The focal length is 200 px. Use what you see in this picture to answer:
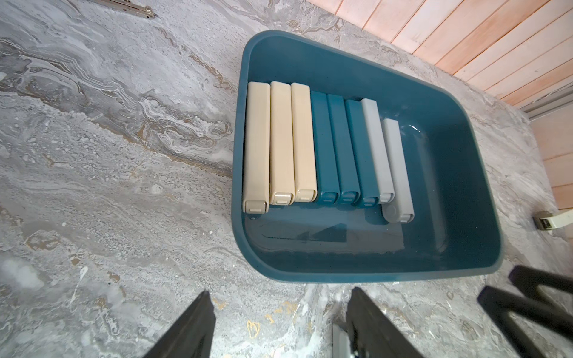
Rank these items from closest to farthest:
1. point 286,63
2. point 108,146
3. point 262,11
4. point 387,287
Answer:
point 108,146
point 286,63
point 387,287
point 262,11

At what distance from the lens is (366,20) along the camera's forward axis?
41.2 centimetres

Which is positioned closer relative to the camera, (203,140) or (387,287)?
(203,140)

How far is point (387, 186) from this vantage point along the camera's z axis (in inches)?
9.85

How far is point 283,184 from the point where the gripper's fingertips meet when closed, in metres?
0.132

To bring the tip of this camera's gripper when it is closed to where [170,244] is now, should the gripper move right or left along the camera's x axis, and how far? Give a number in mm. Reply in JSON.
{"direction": "left", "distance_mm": 109}

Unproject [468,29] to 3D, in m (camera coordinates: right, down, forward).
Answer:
(0.393, -0.301, 0.421)

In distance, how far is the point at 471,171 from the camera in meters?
0.289

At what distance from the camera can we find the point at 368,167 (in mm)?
253

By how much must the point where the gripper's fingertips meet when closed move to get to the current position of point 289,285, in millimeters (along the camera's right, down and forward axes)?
(8, 58, 129)

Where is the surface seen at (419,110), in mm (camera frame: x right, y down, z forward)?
(206, -101, 301)

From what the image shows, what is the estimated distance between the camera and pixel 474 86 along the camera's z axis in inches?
20.87

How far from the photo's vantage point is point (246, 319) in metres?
0.203

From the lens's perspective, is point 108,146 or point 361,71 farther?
point 361,71

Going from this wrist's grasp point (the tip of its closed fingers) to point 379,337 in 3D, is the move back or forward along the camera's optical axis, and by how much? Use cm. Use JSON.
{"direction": "back", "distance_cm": 3.0}

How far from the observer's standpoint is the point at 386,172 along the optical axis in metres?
0.255

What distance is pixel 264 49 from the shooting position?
221 mm

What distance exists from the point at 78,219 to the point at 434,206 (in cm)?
44.5

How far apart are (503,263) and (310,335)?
1.257 feet

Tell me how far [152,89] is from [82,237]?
0.521 ft

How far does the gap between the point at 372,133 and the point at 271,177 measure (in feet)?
0.495

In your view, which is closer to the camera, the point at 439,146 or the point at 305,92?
the point at 305,92

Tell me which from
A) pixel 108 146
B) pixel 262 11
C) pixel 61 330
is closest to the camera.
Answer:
pixel 61 330

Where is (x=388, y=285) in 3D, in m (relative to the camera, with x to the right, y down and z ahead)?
(0.140, 0.128, 0.265)

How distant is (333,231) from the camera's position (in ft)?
0.839

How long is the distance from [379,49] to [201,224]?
0.440 meters

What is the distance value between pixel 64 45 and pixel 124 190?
16.5 centimetres
